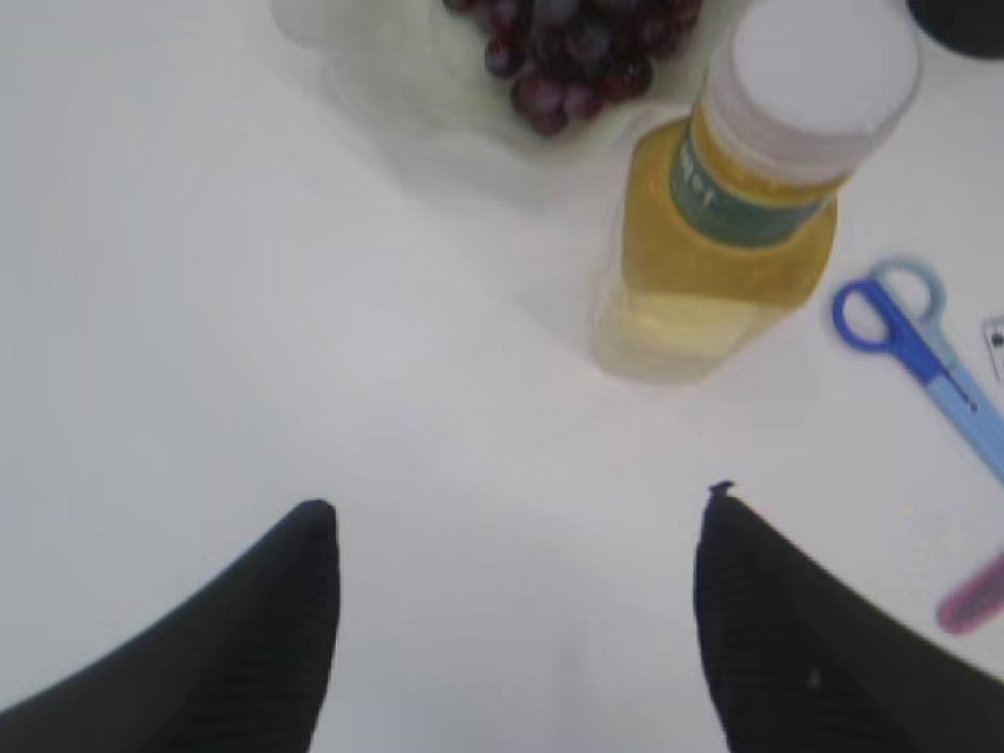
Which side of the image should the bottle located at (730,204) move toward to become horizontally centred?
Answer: Left
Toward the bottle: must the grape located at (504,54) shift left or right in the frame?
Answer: Right
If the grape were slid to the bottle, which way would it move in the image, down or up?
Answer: Down
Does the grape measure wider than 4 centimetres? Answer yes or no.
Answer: No
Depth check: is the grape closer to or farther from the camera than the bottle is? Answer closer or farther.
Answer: Farther
